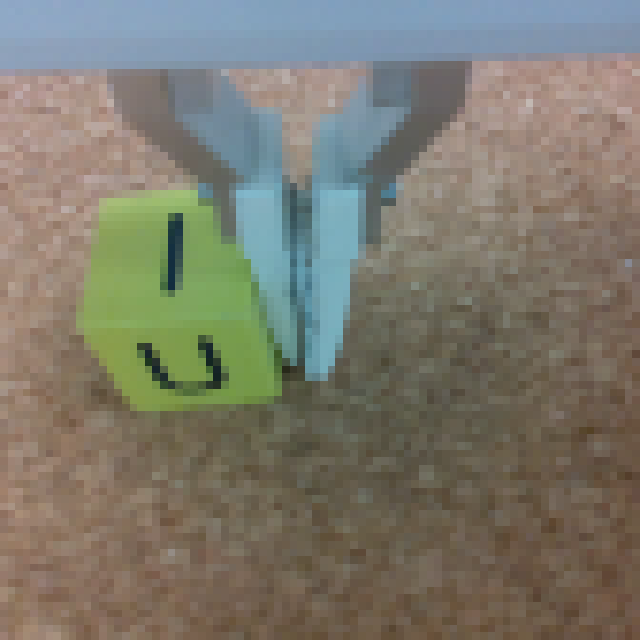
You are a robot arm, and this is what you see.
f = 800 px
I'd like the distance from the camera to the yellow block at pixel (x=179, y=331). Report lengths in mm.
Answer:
about 170 mm
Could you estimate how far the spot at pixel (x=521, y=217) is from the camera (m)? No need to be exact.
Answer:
about 0.21 m
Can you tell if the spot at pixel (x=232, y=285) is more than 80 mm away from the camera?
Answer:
yes
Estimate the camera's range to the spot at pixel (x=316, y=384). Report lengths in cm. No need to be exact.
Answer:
about 18 cm
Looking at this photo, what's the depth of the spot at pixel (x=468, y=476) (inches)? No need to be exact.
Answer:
about 7 in
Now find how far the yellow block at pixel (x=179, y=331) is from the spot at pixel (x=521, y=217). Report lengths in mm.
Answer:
about 93 mm
